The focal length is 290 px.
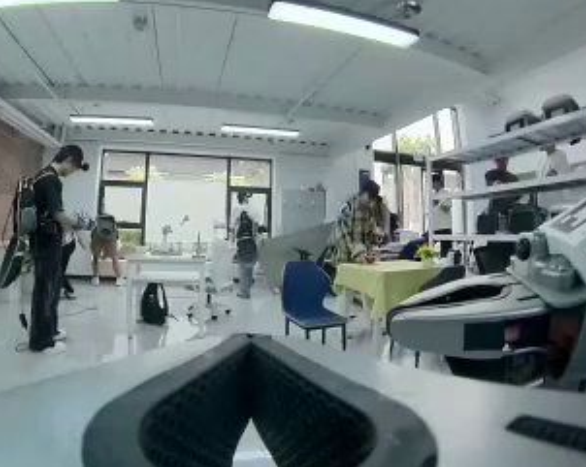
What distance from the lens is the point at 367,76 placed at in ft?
10.601

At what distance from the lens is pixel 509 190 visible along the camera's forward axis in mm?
2540

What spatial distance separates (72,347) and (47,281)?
654 millimetres

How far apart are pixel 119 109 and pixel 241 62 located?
2.387 meters

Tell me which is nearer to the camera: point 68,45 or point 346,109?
point 68,45

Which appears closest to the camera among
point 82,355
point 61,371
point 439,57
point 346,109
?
point 61,371

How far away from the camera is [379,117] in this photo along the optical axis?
14.910 feet

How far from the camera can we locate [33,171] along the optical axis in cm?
393.0

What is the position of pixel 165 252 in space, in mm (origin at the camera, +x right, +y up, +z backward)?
(-1365, -232, -2999)

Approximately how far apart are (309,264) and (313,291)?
231 mm

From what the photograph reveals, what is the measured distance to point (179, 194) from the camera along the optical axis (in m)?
5.135

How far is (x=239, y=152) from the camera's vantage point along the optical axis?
5401 millimetres

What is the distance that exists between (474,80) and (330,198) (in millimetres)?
3582

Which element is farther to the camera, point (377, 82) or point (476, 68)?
point (377, 82)

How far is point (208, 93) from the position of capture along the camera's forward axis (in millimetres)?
3548

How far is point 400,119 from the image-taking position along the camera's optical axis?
14.318 feet

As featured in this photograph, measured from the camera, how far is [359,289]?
258.9 centimetres

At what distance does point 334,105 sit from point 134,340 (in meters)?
3.994

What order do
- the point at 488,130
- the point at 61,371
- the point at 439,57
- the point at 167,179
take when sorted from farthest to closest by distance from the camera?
1. the point at 488,130
2. the point at 167,179
3. the point at 439,57
4. the point at 61,371

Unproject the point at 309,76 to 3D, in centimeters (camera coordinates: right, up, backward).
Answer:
(24.1, 187.7, -325.3)

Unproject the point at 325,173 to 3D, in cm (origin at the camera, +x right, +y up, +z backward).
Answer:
(68.3, 124.3, -607.5)

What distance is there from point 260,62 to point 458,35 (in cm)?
205.4

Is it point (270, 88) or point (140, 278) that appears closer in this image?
point (140, 278)
